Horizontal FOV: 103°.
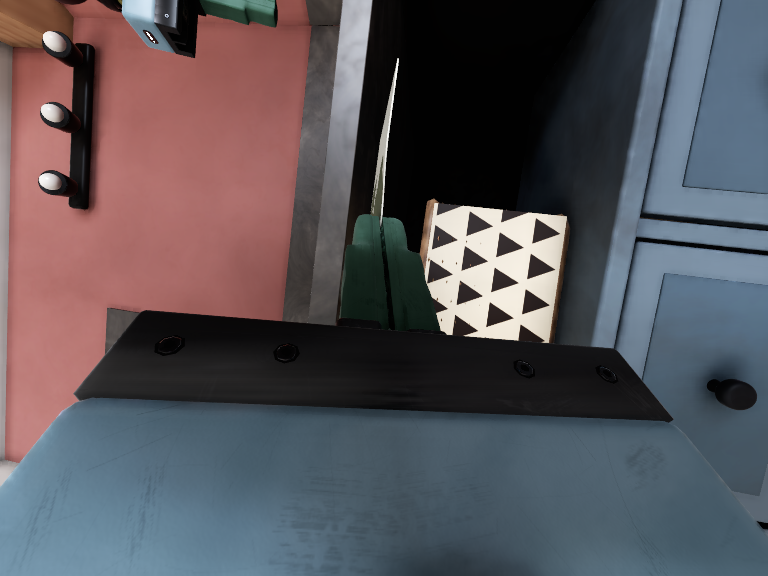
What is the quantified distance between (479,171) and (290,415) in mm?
879

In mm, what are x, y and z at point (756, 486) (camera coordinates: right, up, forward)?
(301, -160, 246)

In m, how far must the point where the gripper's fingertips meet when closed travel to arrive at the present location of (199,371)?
0.110

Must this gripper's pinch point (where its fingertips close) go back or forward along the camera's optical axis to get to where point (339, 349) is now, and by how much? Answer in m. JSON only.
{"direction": "back", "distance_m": 0.088}

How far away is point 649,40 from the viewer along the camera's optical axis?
0.231 meters

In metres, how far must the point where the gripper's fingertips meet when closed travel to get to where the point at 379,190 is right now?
0.023

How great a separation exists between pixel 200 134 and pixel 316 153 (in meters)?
0.373

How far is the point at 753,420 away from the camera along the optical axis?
24.3 centimetres

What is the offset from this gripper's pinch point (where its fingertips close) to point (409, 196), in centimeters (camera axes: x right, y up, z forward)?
(7.4, 22.7, 69.4)

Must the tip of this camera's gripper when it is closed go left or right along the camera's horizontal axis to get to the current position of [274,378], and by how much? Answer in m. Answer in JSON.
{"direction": "left", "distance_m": 0.016}

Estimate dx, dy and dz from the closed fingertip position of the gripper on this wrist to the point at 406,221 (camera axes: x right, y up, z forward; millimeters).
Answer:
(66, 159, 700)

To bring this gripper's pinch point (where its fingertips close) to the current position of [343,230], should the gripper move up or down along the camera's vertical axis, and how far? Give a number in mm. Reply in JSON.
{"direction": "up", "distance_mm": 21}

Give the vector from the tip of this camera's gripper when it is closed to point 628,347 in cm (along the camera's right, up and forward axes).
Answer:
(20.6, -7.6, 10.2)

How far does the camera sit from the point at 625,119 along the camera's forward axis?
0.247 meters

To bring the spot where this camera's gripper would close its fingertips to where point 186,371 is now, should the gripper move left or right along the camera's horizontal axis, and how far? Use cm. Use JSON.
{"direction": "left", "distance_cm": 3.1}

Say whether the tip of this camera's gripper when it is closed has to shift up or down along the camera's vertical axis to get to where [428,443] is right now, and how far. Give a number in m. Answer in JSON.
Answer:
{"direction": "down", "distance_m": 0.052}

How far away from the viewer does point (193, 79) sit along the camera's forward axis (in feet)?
2.984

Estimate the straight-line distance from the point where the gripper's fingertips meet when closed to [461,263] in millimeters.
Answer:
194

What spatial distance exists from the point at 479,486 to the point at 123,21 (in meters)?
1.458

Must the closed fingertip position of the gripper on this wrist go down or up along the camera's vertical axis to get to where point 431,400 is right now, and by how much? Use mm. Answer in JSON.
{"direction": "down", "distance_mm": 47}
